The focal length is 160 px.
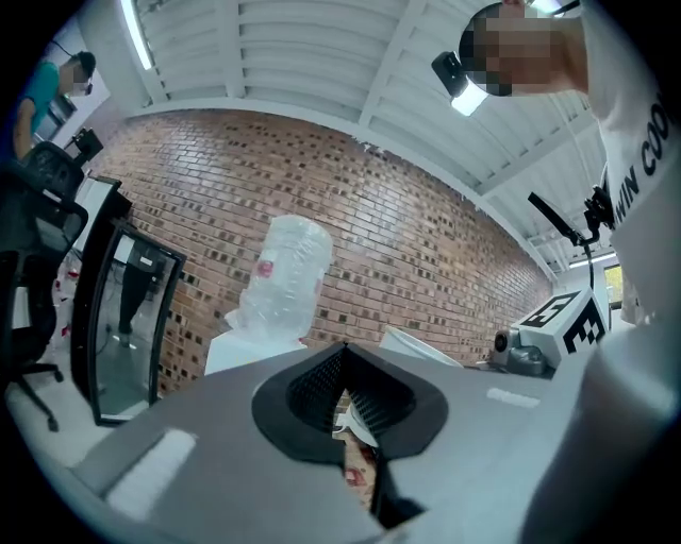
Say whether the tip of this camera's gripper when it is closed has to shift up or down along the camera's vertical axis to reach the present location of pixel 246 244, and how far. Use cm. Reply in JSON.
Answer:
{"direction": "up", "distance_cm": 18.8}

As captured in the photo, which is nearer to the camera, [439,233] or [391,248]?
[391,248]

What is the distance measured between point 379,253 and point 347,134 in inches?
43.04

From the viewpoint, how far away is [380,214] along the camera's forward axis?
1.033 meters

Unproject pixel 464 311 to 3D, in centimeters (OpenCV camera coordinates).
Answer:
(96.1, 33.5, 106.1)

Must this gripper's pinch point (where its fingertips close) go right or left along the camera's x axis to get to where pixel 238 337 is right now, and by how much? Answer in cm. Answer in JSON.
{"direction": "left", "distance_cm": 32.2}

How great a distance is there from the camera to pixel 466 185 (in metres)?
1.441

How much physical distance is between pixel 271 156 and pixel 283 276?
98.4 cm

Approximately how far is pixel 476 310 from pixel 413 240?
33.10 inches

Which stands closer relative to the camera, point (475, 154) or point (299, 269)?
point (299, 269)

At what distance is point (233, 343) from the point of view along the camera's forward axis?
37.4 cm

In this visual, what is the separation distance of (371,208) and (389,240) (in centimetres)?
24.7

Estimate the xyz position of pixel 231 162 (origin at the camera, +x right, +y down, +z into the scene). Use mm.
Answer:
(-762, -744, 854)

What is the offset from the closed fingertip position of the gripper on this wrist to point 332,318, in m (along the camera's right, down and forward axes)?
(-0.058, 0.208, 0.723)

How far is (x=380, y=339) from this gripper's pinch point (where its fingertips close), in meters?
0.864

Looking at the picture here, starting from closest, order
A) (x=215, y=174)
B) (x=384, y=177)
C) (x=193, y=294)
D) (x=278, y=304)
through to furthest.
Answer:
(x=278, y=304)
(x=193, y=294)
(x=215, y=174)
(x=384, y=177)

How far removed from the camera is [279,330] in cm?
46.1

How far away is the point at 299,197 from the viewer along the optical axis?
92.1cm

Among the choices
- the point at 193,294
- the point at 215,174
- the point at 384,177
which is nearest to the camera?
the point at 193,294

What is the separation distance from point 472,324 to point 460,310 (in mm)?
217

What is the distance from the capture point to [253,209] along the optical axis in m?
0.839

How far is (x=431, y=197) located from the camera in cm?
120.6

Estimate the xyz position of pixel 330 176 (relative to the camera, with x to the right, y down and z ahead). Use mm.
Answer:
(-79, -632, 1002)

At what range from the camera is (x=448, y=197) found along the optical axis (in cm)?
127.4

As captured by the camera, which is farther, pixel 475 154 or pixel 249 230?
pixel 475 154

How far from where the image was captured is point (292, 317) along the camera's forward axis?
1.576 feet

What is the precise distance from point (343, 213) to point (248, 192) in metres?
0.604
